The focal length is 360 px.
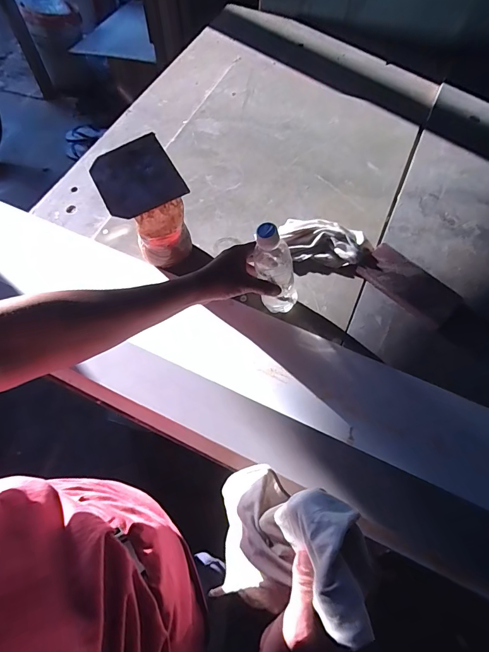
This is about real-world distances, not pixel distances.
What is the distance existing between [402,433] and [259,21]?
1175 mm

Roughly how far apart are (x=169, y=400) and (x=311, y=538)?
0.315 metres

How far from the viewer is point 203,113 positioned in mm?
853

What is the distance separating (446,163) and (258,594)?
88.4 centimetres

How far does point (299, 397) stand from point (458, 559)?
0.291 meters

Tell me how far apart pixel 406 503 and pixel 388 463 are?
0.055m

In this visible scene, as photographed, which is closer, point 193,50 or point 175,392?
point 175,392

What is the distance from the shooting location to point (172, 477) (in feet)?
3.755

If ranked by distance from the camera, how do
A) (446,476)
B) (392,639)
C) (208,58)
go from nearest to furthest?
1. (446,476)
2. (208,58)
3. (392,639)

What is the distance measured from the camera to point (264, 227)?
474mm

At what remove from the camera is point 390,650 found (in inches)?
46.84

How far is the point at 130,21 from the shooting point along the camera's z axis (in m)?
1.923

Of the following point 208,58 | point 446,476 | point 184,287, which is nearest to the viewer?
point 184,287

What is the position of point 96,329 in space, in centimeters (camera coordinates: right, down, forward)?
(-16.0, 0.4, 38.9)

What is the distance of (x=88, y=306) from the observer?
377 mm

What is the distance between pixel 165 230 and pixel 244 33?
80.4cm

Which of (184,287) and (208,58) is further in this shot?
(208,58)

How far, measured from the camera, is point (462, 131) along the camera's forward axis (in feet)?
2.762

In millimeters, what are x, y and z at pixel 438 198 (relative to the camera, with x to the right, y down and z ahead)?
(411, -271, 758)

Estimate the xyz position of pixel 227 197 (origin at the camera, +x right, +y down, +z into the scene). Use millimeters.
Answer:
(-37, -271, 756)

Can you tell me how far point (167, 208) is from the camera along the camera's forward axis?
56.1 cm

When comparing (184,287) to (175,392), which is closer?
(184,287)

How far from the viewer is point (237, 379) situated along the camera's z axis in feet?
1.902
